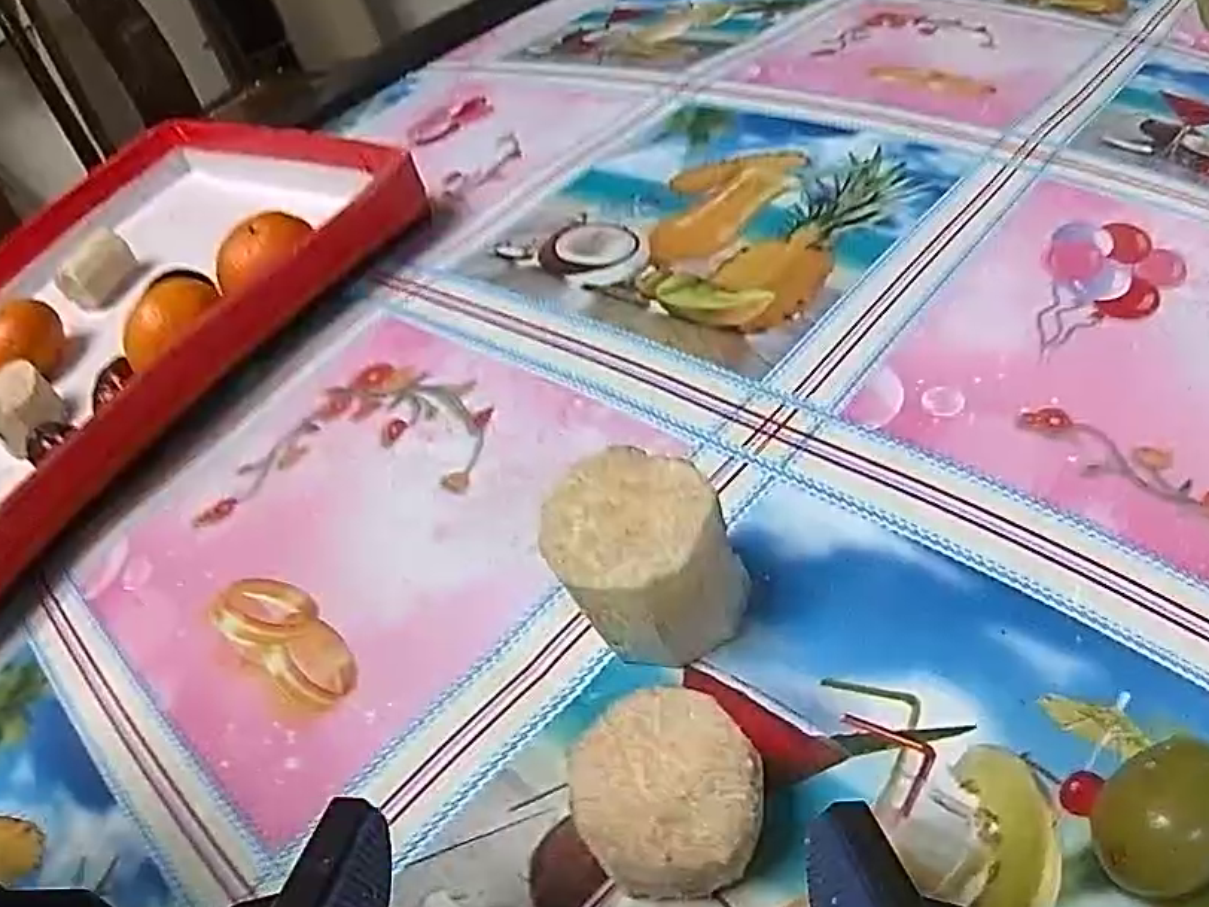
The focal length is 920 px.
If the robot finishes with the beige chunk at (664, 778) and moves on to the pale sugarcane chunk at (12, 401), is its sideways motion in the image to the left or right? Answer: Left.
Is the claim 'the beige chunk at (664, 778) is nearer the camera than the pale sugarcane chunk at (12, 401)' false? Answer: No.
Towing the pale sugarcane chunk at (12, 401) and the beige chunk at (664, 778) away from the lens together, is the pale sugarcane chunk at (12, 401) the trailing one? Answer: No.
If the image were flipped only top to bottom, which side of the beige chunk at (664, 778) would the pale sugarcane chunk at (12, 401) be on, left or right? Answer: Left.
